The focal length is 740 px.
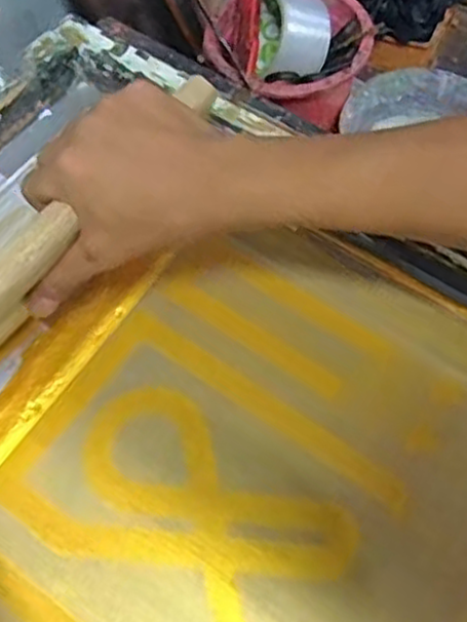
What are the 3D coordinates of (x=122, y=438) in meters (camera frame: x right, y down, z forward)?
(-0.064, 0.073, 0.455)

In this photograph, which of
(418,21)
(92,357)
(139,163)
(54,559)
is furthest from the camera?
(418,21)

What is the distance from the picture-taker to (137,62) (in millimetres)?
544

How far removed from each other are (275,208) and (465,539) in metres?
0.211

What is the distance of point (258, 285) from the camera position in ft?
1.635

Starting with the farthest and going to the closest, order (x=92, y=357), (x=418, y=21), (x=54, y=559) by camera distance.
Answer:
(x=418, y=21) → (x=92, y=357) → (x=54, y=559)

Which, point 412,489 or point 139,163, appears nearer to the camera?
point 139,163

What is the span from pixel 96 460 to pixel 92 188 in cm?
16.3

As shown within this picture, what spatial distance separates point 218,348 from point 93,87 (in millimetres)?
253

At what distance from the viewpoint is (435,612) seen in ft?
1.339

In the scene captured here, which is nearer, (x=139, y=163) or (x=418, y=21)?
(x=139, y=163)

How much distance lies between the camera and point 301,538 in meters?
0.426

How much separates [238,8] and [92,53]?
0.181 metres

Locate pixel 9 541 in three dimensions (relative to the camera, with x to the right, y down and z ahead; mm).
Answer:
(-120, 122, 435)

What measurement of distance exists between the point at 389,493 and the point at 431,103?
433mm

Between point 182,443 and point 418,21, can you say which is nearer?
point 182,443

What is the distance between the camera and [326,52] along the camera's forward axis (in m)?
0.660

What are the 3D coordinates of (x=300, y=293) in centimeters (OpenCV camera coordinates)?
(4.5, -1.3, 49.4)

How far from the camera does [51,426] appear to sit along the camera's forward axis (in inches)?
18.20

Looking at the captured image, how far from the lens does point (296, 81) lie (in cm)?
61.8

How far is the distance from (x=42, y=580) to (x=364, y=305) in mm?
243

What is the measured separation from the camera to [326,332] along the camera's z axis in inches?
18.98

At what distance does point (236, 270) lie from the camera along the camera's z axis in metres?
0.505
